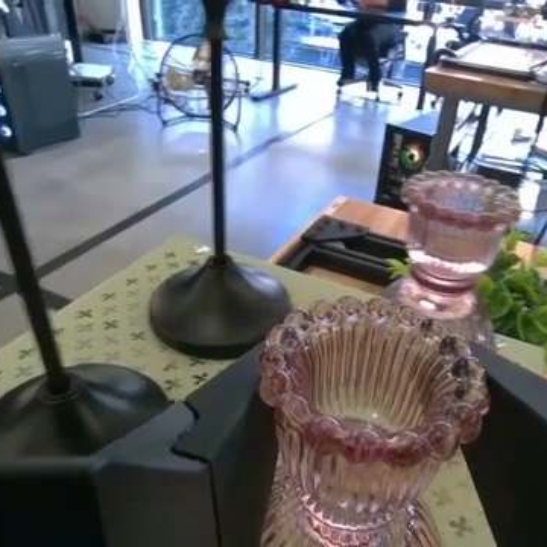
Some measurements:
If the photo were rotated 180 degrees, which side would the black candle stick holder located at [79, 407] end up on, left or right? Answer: right
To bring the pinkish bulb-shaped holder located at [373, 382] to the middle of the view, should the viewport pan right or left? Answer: right
